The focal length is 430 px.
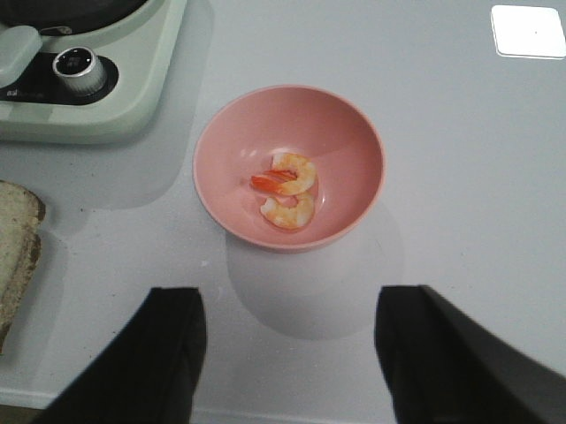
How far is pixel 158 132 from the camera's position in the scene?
15.43 inches

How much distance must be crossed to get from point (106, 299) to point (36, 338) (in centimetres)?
5.3

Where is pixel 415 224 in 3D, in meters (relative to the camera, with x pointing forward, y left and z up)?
(0.342, -0.105, -0.018)

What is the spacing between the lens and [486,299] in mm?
313

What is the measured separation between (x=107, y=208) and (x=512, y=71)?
383 mm

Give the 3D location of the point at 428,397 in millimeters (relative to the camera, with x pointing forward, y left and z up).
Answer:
(77, -26, -34)

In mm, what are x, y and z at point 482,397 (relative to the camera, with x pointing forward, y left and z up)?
(75, -35, -33)

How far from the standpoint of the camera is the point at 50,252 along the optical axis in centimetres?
34.3

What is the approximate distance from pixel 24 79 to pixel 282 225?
232 mm

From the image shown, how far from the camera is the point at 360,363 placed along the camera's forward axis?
29.7cm

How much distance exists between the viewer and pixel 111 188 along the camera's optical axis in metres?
0.37

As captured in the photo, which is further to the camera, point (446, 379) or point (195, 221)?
point (195, 221)

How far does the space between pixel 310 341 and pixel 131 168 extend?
208mm

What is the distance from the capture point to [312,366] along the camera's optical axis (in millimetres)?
297

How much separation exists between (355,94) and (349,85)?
0.01m

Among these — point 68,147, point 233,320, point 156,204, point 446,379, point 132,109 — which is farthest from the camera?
point 68,147

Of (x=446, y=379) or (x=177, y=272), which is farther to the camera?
(x=177, y=272)

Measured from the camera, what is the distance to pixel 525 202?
347 mm

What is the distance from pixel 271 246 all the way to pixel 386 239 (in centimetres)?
10.9

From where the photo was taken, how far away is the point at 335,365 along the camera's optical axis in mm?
297

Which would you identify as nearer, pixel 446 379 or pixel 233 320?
pixel 446 379

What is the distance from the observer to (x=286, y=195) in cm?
33.9

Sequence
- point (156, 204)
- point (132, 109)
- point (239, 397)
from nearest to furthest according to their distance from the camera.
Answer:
1. point (239, 397)
2. point (132, 109)
3. point (156, 204)
